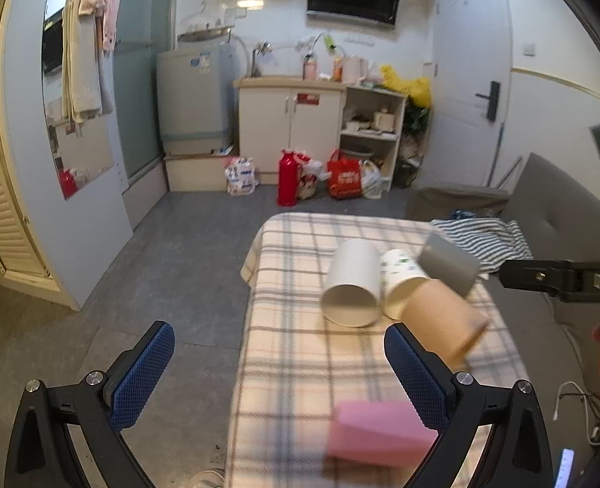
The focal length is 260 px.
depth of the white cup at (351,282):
264 mm
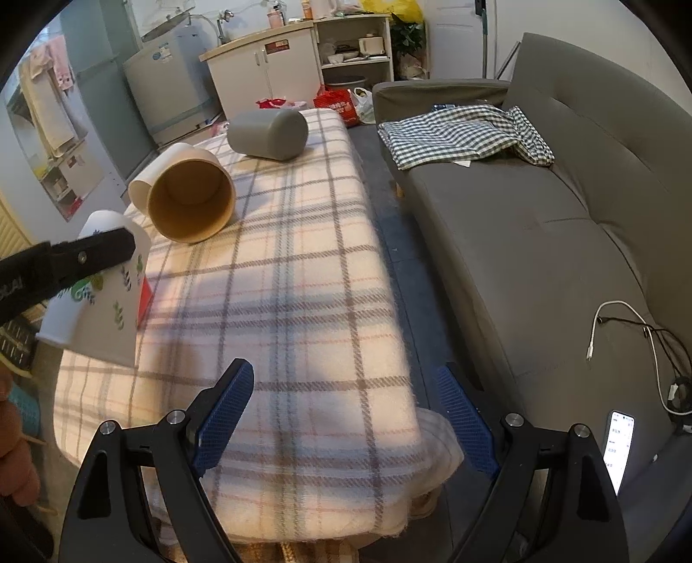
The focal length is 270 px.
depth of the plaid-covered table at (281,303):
183 mm
